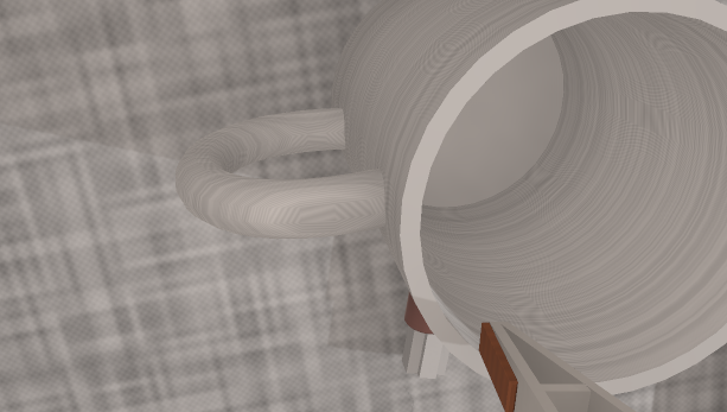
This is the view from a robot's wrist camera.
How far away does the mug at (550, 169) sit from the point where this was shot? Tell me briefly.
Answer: The distance between the lens and the mug at (550, 169) is 19 centimetres.
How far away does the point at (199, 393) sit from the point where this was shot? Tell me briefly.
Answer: The distance between the lens and the point at (199, 393) is 21 centimetres.
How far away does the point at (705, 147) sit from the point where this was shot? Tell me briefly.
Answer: The distance between the lens and the point at (705, 147) is 13 centimetres.
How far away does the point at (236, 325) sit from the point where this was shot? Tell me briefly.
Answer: The distance between the lens and the point at (236, 325) is 20 centimetres.
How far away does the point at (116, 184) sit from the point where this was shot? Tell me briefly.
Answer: The distance between the lens and the point at (116, 184) is 18 centimetres.
